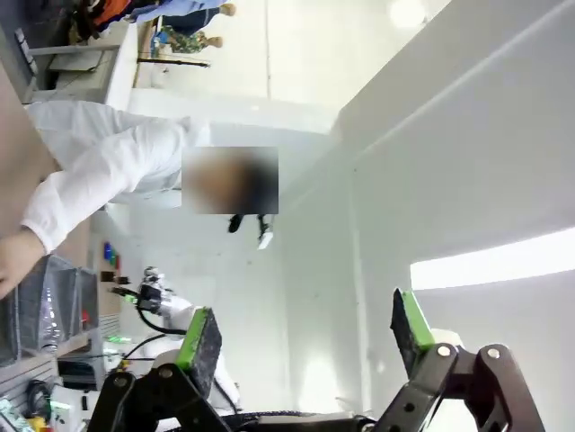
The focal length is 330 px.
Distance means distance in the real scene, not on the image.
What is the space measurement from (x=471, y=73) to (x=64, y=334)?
6.393 ft

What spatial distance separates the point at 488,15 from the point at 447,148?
2.445 feet

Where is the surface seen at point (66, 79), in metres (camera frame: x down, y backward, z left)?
(-1.061, -1.882, 1.673)

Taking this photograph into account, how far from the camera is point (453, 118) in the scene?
149.7 cm

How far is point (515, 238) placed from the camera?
117.7cm

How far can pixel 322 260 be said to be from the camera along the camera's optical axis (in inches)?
121.81

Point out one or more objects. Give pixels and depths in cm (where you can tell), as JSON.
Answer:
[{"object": "ceiling light strip", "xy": [494, 265], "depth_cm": 128.5}, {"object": "round lamp", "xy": [409, 12]}]

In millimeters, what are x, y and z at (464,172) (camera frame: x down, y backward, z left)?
(-244, -1463, -880)

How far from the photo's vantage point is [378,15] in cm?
350.5

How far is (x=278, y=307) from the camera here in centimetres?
399.6

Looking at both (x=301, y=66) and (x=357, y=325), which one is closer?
(x=357, y=325)

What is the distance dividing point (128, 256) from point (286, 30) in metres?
3.206

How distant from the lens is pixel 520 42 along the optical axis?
3.293 ft

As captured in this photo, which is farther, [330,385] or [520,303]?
[330,385]

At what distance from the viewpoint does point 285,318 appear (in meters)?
3.983

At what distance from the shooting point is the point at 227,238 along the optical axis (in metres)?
4.062

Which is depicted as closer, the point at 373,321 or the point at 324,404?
the point at 373,321

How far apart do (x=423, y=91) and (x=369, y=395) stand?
2231 mm
